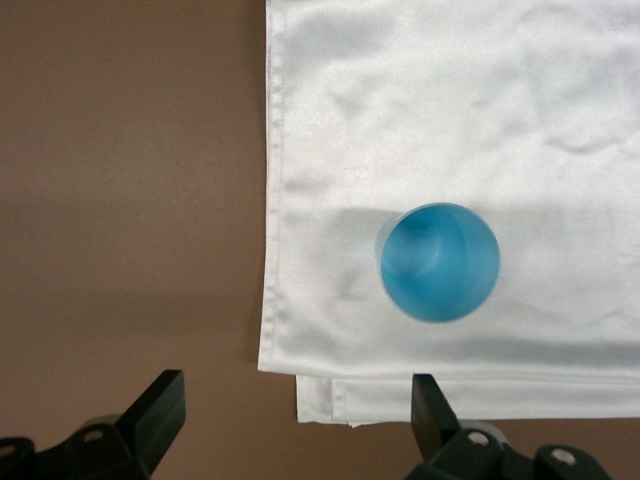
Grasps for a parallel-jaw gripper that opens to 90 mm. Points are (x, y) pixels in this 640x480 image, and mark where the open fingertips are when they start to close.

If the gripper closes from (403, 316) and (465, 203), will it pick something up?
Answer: Yes

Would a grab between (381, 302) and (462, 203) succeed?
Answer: Yes

